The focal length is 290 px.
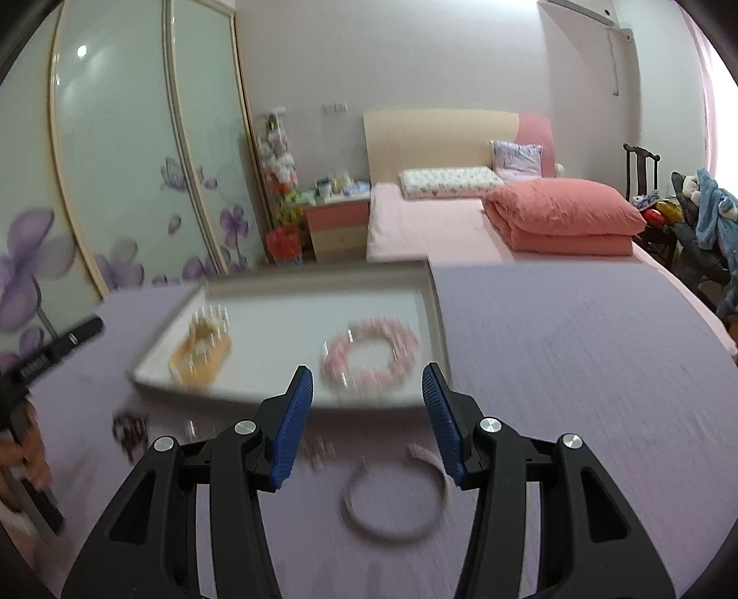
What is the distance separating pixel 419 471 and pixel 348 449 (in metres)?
0.053

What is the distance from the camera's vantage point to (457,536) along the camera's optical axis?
0.397ft

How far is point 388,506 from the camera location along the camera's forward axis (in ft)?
0.478

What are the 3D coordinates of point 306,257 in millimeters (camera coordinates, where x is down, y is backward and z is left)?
(-325, -2149, 478)

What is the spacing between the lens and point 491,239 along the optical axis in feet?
3.674

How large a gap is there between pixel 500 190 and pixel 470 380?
3.910 ft

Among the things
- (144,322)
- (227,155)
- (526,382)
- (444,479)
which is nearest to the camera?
(444,479)

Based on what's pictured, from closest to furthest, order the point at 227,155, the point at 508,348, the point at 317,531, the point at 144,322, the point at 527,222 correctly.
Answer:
the point at 317,531 → the point at 508,348 → the point at 144,322 → the point at 527,222 → the point at 227,155

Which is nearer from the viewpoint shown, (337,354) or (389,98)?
(337,354)

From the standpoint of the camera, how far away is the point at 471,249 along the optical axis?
106.5 centimetres

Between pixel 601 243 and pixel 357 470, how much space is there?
125.1cm

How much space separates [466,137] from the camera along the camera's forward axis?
5.733 ft

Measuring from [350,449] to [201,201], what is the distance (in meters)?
1.595

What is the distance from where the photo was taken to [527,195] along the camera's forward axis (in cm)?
95.3

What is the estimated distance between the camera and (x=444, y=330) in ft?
0.741

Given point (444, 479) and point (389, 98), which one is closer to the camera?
point (444, 479)

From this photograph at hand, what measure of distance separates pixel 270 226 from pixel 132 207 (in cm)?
140.5

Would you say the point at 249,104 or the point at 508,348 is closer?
the point at 508,348

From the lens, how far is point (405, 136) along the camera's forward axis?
1792mm

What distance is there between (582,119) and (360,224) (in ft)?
7.017

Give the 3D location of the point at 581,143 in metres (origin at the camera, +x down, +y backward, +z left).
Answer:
(-1.316, -1.648, -1.801)

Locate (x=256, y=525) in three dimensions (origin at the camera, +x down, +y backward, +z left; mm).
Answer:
(48, -43, 24)

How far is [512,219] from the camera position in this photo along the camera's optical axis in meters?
1.019
